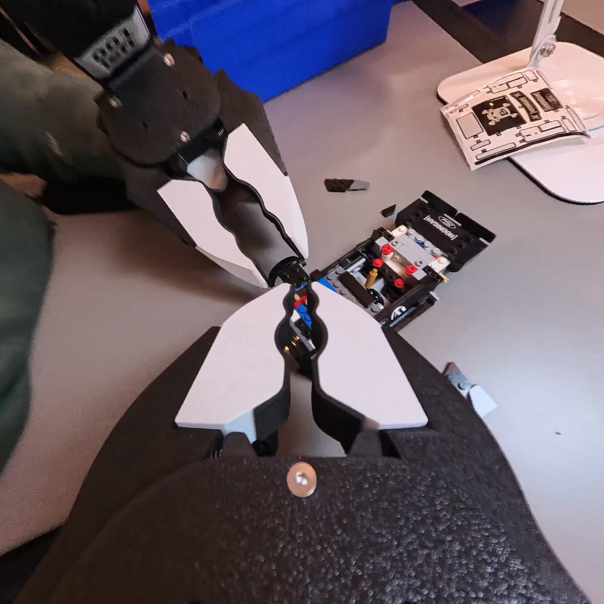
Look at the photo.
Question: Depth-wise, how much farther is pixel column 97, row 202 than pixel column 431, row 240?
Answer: 4.2 inches

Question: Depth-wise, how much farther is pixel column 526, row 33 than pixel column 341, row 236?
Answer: 3.6 inches

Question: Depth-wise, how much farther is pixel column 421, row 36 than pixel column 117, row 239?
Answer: 3.3 inches

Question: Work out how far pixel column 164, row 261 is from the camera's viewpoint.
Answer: 10.1 inches

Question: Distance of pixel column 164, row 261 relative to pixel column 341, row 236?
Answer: 7.1 inches

